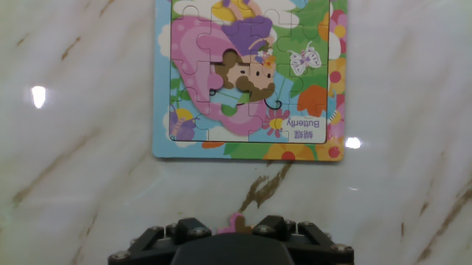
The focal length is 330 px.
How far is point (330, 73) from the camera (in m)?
0.26
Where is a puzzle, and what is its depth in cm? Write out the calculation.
Position in the image: (249, 62)
Endpoints: (155, 76), (344, 80)
Size in the image = √((344 − 155)² + (80 − 76)²) = 189 px
Actual size ≈ 14.6 cm
Distance = focal length × actual size / size in the image = 330 × 14.6 / 189 = 25.5 cm
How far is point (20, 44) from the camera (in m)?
0.25
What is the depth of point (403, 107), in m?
0.27
